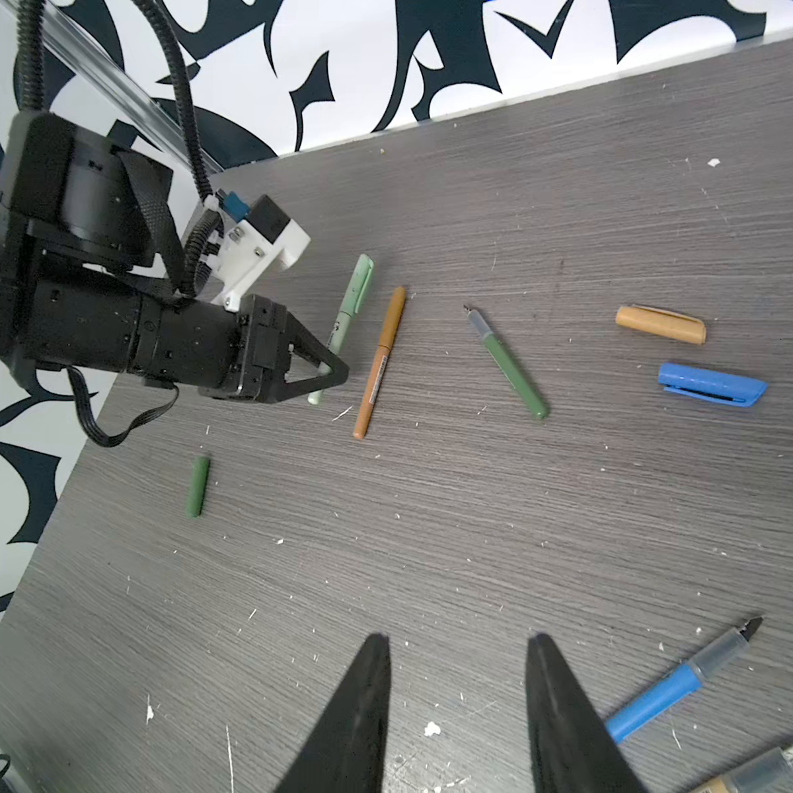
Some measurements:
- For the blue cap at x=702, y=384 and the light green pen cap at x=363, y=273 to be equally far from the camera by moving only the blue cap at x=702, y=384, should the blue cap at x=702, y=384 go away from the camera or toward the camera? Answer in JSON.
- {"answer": "away from the camera"}
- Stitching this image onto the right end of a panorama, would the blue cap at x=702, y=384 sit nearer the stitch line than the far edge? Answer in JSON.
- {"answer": "no"}
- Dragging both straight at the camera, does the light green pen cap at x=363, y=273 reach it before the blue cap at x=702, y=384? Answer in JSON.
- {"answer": "no"}
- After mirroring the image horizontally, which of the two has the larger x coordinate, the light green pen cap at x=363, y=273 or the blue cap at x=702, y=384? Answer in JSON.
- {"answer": "the light green pen cap"}
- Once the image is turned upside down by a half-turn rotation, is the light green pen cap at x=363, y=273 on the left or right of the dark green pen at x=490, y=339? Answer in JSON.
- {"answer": "right"}
